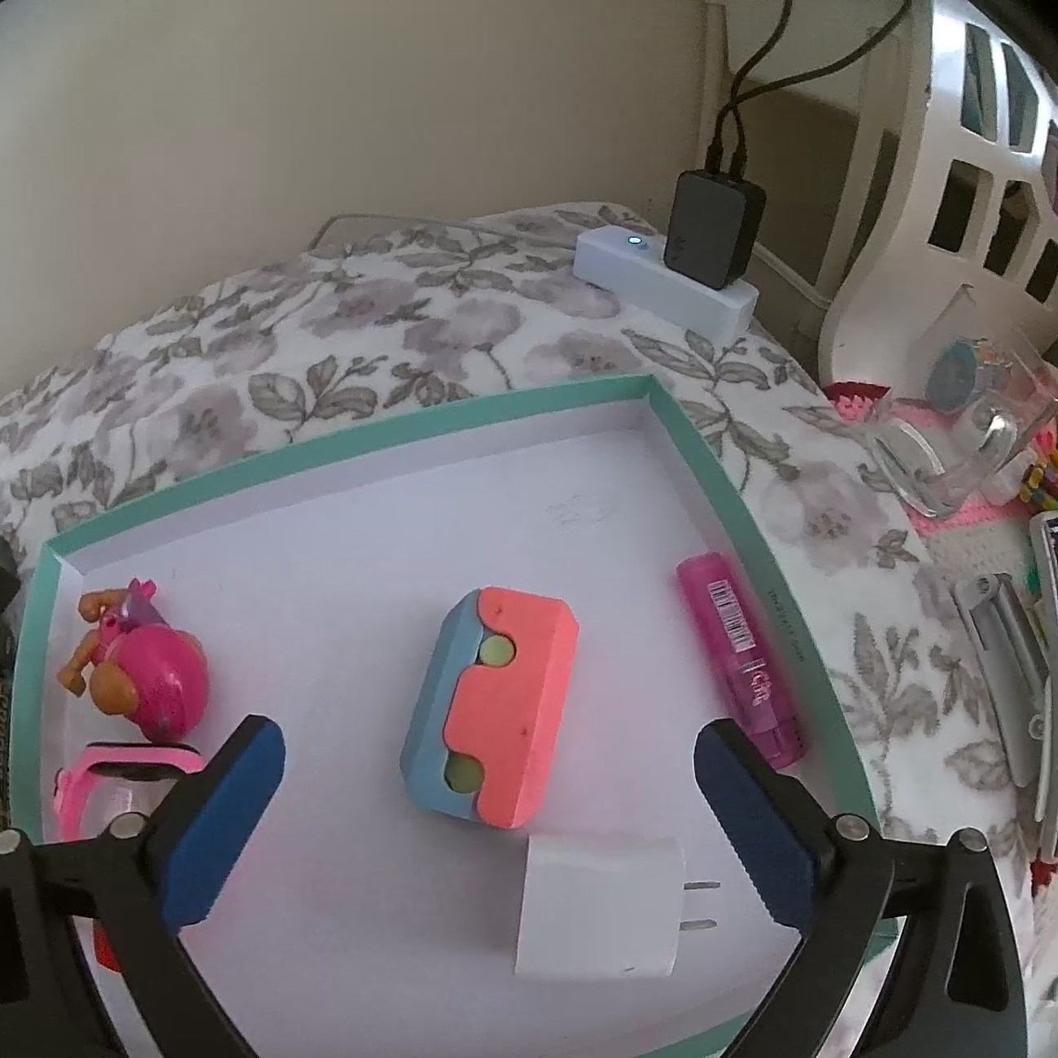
If you stood behind the camera looking the way it points, which hand would be on the side of the pink watch: right or left?
A: left
B: right

A

Would the centre of the photo get closer to the pink watch if the pink watch were nudged slightly leftward?
A: yes
B: no

B

